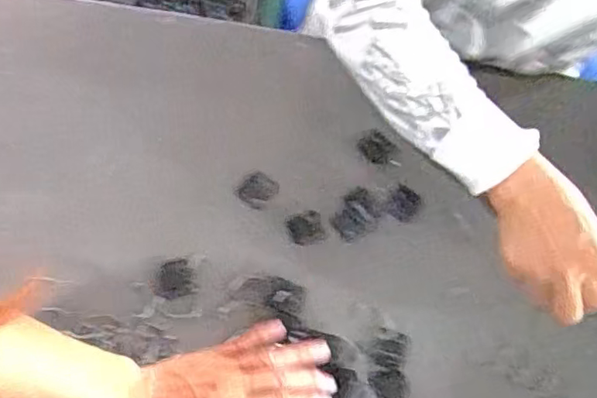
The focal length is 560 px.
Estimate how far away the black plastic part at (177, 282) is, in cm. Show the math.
Edge pixels: (152, 279), (195, 279)
Real size ≈ 4.0 cm
Size in pixels = 195 - 152 = 43 px
Depth = focal length · real size / size in pixels = 560 · 4.0 / 43 = 52.1 cm
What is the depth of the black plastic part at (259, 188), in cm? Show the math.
Edge pixels: (241, 179), (272, 200)
Real size ≈ 3.7 cm
Size in pixels = √((272 - 241)² + (200 - 179)²) = 37 px
Depth = focal length · real size / size in pixels = 560 · 3.7 / 37 = 56.0 cm
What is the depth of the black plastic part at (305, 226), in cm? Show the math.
Edge pixels: (286, 232), (322, 221)
Real size ≈ 3.6 cm
Size in pixels = √((322 - 286)² + (232 - 221)²) = 38 px
Depth = focal length · real size / size in pixels = 560 · 3.6 / 38 = 53.1 cm
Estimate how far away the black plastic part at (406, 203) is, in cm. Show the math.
Edge pixels: (389, 193), (417, 214)
Real size ≈ 3.6 cm
Size in pixels = √((417 - 389)² + (214 - 193)²) = 35 px
Depth = focal length · real size / size in pixels = 560 · 3.6 / 35 = 57.6 cm
